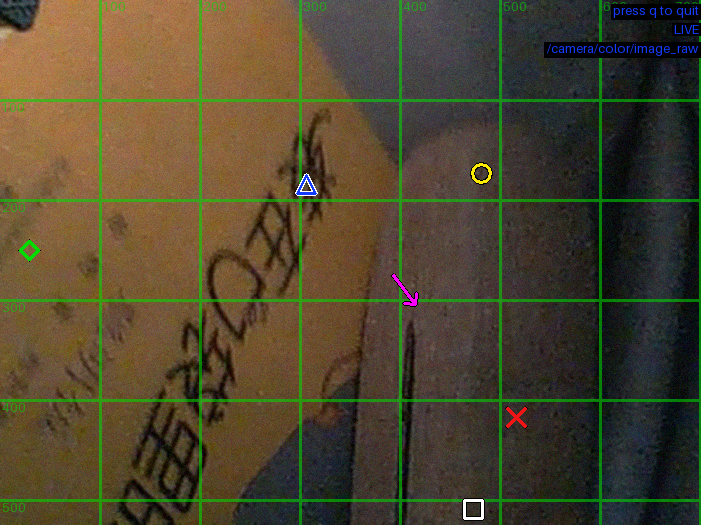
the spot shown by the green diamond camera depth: 5.5 in.
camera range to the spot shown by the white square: 6.8 in.
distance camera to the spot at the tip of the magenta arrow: 7.3 in.
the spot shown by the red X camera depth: 7.0 in.
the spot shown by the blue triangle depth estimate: 7.3 in.
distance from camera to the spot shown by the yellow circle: 7.5 in.
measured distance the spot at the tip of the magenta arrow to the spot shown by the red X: 1.2 in.
